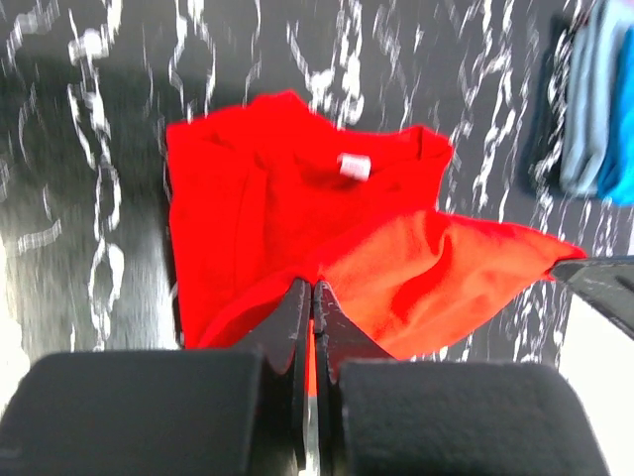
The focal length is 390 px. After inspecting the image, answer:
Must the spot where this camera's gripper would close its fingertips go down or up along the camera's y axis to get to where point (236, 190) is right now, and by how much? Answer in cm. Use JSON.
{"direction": "up", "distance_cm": 5.6}

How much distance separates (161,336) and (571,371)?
0.609 meters

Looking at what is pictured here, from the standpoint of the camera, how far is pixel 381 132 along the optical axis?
1.157 feet

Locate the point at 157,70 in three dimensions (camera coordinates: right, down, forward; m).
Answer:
(-0.107, -0.114, 0.255)

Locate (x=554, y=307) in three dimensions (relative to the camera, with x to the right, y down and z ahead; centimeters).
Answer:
(33.6, 9.4, 54.5)

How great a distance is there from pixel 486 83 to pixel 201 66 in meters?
0.303

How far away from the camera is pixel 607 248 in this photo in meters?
0.598

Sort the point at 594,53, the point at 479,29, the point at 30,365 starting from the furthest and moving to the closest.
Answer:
the point at 594,53 → the point at 479,29 → the point at 30,365

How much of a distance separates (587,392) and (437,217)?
62.9 cm

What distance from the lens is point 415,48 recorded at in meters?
0.358

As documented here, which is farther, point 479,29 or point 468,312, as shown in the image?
point 479,29

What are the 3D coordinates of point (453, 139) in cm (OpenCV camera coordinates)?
(13.9, -10.6, 39.8)

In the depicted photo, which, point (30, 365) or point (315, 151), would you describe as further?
point (315, 151)

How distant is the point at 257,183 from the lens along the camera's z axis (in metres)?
0.289

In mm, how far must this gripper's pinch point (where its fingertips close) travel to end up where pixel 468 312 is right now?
134

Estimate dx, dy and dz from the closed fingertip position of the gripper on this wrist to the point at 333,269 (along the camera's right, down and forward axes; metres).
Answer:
(0.008, -0.007, 0.017)

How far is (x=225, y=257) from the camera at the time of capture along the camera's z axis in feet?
0.932

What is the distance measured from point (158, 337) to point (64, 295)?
0.223ft

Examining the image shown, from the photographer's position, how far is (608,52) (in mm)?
460

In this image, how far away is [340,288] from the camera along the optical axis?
16.9 centimetres

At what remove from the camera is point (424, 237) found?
0.650 ft

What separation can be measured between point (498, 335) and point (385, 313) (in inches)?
13.68

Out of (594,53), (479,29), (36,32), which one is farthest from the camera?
(594,53)

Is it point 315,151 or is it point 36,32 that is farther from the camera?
point 315,151

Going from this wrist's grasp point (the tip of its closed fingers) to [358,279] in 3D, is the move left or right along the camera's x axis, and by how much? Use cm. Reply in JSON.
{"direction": "right", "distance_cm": 2.0}

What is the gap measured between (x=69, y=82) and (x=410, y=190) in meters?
0.273

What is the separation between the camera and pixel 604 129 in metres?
0.462
